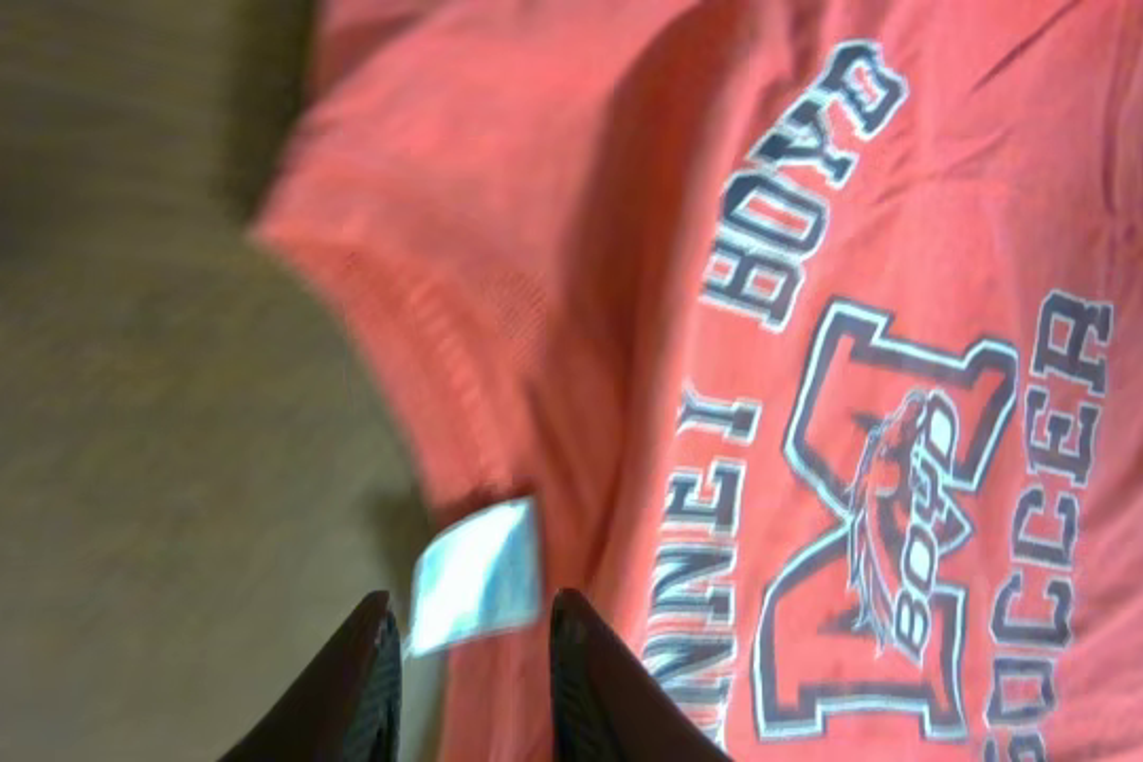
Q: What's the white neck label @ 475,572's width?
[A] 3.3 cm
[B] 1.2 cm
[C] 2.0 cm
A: A
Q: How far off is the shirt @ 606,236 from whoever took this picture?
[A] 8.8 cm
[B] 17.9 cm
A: B
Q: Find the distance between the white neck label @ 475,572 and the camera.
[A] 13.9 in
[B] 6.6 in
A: B
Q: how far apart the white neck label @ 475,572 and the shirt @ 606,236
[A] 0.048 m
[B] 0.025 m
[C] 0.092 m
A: C
